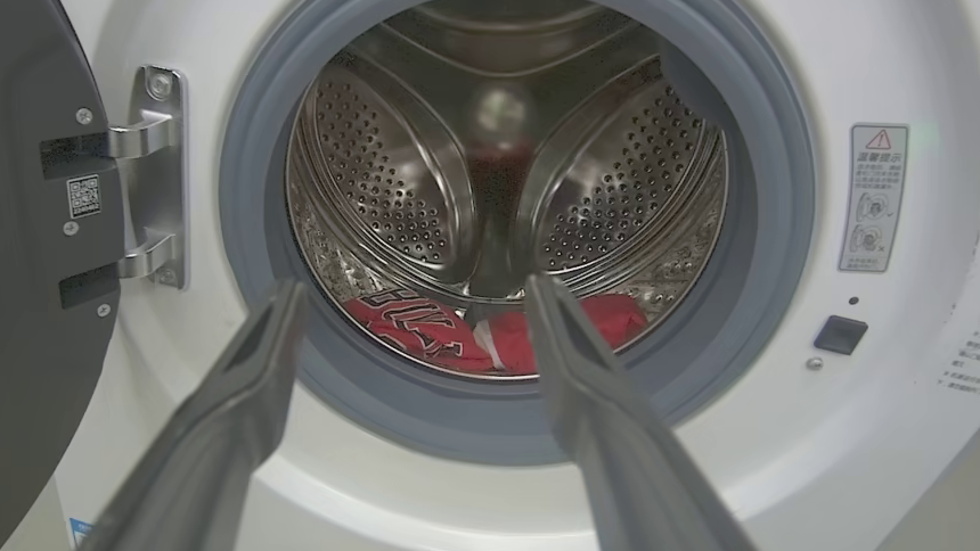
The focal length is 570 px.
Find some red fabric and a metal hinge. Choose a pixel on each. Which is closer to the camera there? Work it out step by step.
Red fabric: at (402, 317), depth ≈ 56.8 cm
Metal hinge: at (149, 140), depth ≈ 31.2 cm
Compare the depths: 31.2 < 56.8
Closer: metal hinge
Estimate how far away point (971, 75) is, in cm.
24.5
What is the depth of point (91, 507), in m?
0.47
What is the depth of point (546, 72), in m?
0.65
